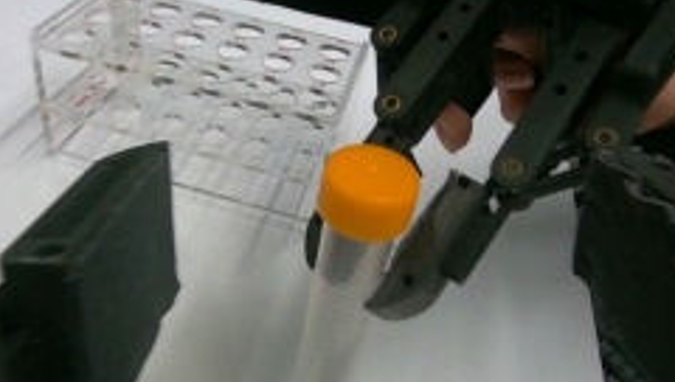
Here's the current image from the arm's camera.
Query: In terms of distance from the camera, does the spot at column 403, row 102 exceed the spot at column 625, row 234? Write 1 for yes and 0 for no.
Result: 1
Query: Report the depth value at the spot at column 417, row 352. (in centimetres)
Result: 27.5 cm
Query: Let me know the depth of the spot at column 389, row 209. (in centimetres)
Result: 12.5 cm
Query: Looking at this photo, what's the depth of the spot at column 631, row 57? (in centimetres)
Result: 14.5 cm
Query: Give me the depth of the spot at column 82, row 21. (in centimetres)
Result: 30.0 cm
Query: Give the depth of the spot at column 431, row 245 relative to the camera. (in centimetres)
Result: 14.6 cm
Query: What's the length of the vector from the spot at column 631, row 57 to the spot at column 403, row 102? (in centimetres)
Result: 5.6 cm
